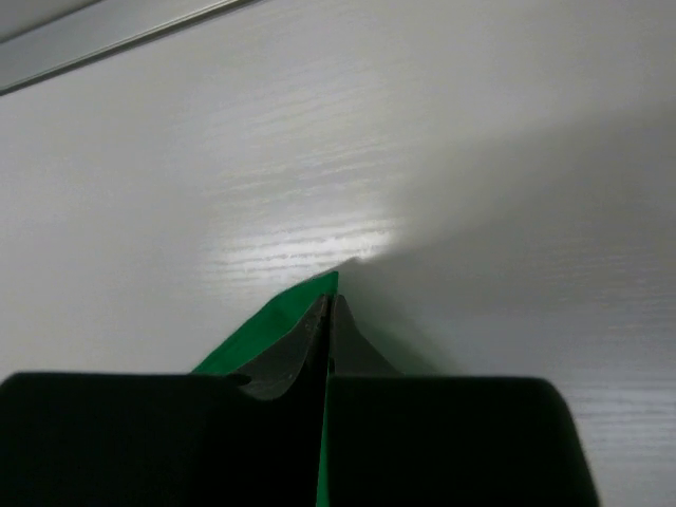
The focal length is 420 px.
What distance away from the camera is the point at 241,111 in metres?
0.16

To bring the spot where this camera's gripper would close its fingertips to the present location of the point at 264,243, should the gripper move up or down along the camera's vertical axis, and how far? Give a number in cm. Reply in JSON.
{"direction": "up", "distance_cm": 2.2}

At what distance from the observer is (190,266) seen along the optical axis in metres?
0.18

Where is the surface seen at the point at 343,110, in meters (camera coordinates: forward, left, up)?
(0.152, 0.001, 0.051)

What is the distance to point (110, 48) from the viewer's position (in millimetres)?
174

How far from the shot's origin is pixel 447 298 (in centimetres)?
15.4

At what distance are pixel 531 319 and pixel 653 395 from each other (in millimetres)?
47

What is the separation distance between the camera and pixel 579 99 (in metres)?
0.13

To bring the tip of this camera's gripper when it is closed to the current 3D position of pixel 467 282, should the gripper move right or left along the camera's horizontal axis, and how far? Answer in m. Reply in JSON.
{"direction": "right", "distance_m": 0.050}

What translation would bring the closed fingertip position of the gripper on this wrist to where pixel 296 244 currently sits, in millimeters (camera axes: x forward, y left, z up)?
(18, 15, 21)

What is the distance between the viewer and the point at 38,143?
0.634 ft

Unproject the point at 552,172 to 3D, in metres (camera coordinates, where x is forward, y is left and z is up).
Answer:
(0.137, -0.068, 0.026)

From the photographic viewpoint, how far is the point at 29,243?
20.6 cm

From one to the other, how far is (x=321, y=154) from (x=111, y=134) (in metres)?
0.10

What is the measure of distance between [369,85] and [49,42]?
0.15 metres

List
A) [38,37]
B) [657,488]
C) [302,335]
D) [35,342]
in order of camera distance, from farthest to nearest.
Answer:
1. [35,342]
2. [38,37]
3. [657,488]
4. [302,335]

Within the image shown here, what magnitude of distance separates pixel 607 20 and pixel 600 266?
3.04 inches

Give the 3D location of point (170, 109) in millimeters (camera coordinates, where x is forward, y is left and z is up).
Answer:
(171, 74, 59)

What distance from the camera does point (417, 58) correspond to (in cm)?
14.2

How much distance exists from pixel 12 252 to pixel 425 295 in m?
0.21

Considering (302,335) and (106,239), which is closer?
(302,335)

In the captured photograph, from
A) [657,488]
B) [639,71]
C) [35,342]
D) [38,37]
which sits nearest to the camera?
[639,71]

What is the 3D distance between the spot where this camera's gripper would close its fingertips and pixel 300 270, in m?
0.03

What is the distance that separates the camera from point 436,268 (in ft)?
0.50

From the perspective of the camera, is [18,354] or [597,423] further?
[18,354]

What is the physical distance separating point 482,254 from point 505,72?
6.1 centimetres

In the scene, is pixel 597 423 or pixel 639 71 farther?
pixel 597 423
